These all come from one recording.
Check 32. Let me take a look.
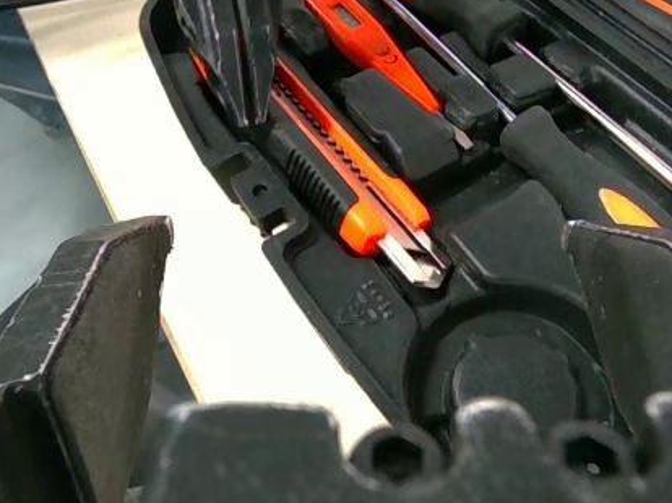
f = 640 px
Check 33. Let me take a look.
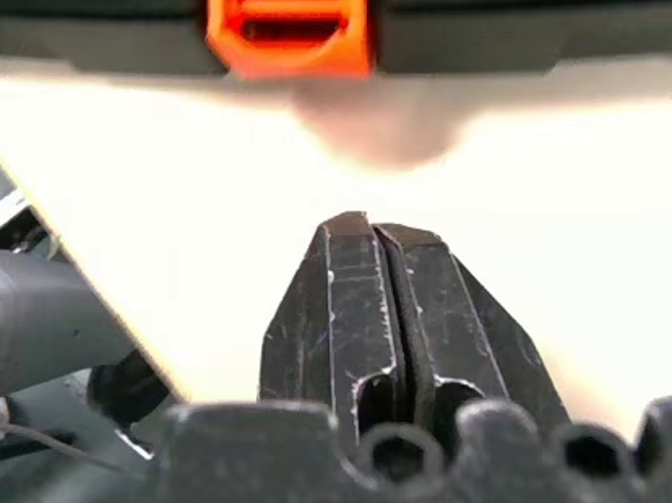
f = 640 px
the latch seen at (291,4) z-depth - 11 cm.
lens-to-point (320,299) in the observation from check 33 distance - 7 cm.
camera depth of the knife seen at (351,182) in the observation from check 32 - 20 cm.
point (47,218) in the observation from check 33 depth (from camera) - 14 cm.
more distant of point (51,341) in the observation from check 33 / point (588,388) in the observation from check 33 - Point (51,341) in the observation from check 33.
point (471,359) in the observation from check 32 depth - 17 cm.
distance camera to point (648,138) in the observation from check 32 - 21 cm.
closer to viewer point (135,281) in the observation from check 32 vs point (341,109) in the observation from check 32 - Point (135,281) in the observation from check 32.
